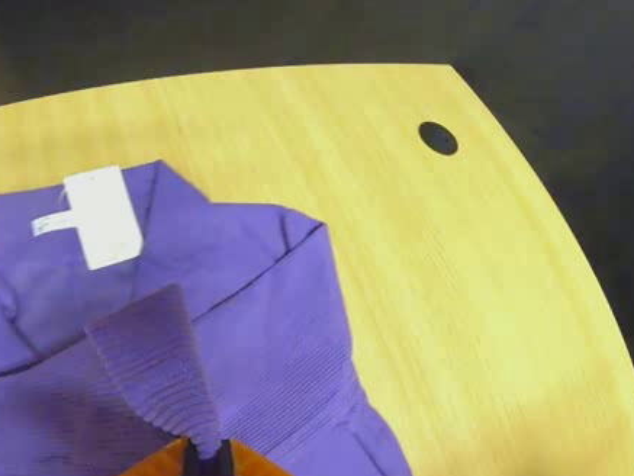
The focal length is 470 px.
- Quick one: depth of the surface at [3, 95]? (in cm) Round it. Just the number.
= 35
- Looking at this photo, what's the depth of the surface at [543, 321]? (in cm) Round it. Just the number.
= 45
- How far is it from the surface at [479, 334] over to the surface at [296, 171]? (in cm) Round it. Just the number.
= 24
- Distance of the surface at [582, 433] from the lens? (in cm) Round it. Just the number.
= 40
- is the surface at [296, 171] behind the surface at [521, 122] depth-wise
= no
